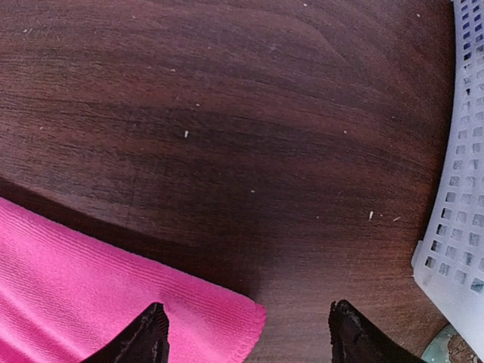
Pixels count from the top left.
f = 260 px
What do the fingertips have to move, sideways, up/down and forward/back, to reach the white basket at x=448, y=262? (in cm) Digits only. Positive means right and down and forward. (11, 0, 2)
Say how far the tool tip is from the magenta towel at x=72, y=289. (in cm) Digits only. 8
